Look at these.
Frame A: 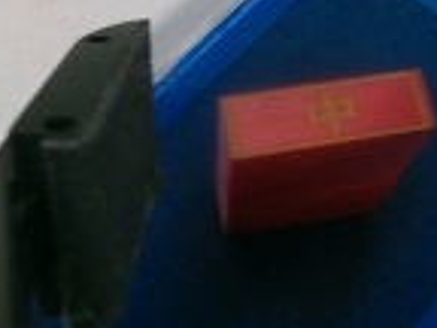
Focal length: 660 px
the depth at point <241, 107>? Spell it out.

Ten centimetres

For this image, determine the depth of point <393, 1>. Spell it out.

Sixteen centimetres

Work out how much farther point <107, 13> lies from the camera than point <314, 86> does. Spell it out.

Seven centimetres

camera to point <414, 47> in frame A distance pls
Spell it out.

Fifteen centimetres

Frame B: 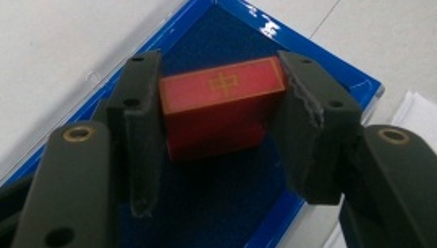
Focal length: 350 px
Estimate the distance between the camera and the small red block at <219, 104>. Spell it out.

Eight centimetres

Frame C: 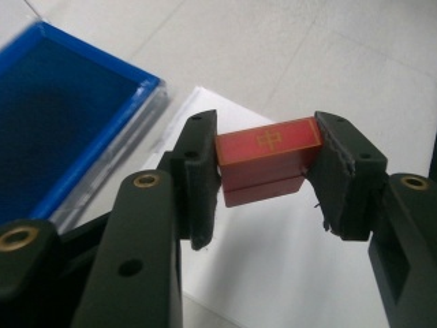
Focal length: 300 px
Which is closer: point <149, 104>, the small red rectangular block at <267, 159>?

The small red rectangular block at <267, 159>

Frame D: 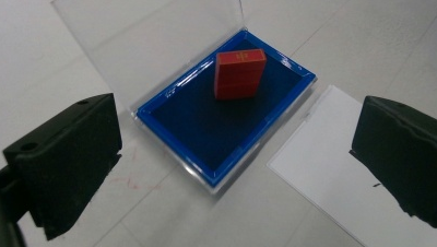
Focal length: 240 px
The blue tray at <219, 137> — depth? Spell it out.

Seventeen centimetres

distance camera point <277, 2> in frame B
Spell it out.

Seventeen centimetres

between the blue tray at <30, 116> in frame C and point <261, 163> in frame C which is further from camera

The blue tray at <30, 116> in frame C

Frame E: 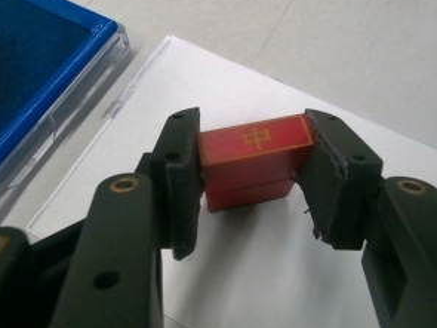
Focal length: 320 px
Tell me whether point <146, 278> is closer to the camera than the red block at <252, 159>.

Yes

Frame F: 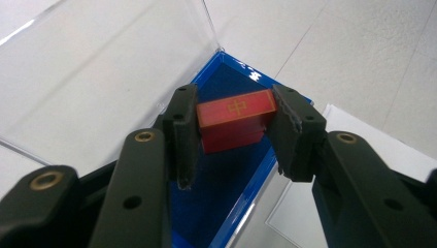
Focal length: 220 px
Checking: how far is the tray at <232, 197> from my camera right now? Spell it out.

Fourteen centimetres

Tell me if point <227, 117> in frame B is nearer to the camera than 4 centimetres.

No

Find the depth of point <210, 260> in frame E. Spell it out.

Twelve centimetres

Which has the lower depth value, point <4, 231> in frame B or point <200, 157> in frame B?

Point <4, 231> in frame B

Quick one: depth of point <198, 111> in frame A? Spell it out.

Fifteen centimetres

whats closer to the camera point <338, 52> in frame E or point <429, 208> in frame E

Point <429, 208> in frame E

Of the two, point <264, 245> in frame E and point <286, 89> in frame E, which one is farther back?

Point <286, 89> in frame E

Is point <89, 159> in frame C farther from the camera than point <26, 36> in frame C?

No

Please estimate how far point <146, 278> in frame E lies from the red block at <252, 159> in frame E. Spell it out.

Four centimetres

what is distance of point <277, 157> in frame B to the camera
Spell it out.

Twelve centimetres

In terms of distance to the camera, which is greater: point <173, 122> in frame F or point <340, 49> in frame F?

Point <340, 49> in frame F

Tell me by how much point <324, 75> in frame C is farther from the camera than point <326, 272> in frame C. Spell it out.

Five centimetres

